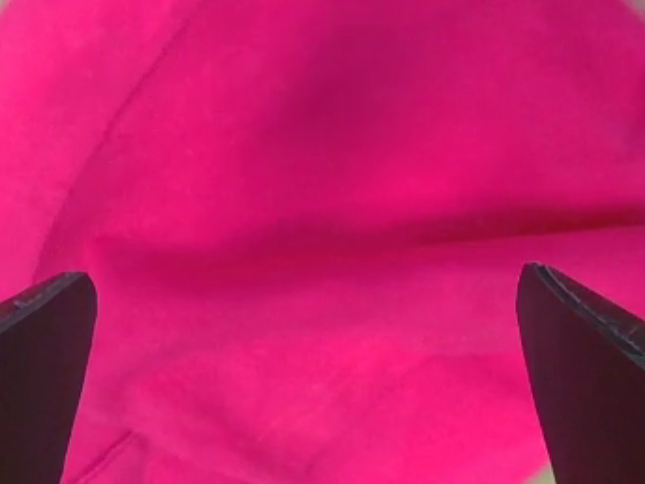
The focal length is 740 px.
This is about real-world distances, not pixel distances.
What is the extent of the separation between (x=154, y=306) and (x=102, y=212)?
3.6cm

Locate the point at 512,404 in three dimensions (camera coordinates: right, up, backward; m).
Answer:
(0.067, -0.057, -0.263)

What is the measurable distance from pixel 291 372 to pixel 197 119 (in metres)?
0.09

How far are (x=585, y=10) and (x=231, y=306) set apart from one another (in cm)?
14.9

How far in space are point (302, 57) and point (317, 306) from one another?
82 millimetres

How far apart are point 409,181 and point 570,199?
0.05 metres

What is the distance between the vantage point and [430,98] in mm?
232

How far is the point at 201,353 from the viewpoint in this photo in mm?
255

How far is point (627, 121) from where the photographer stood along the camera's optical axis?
23.7 centimetres

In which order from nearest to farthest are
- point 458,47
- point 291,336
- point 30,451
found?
1. point 30,451
2. point 458,47
3. point 291,336

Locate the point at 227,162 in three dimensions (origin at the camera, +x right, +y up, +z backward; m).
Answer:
(-0.030, 0.026, -0.237)

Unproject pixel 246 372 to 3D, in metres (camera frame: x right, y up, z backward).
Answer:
(-0.026, -0.044, -0.258)

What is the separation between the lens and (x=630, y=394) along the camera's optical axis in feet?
0.32

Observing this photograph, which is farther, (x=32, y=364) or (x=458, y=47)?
(x=458, y=47)

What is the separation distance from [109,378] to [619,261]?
177 millimetres

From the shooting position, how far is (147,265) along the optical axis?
0.25m

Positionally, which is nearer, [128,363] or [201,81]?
[201,81]

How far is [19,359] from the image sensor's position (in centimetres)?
11.5

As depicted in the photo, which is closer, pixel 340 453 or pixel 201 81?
pixel 201 81

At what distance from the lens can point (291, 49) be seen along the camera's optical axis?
22.6 cm

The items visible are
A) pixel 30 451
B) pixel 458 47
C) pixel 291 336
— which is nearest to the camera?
pixel 30 451

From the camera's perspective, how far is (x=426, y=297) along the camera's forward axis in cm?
25.0

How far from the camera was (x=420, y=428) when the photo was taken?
0.27m
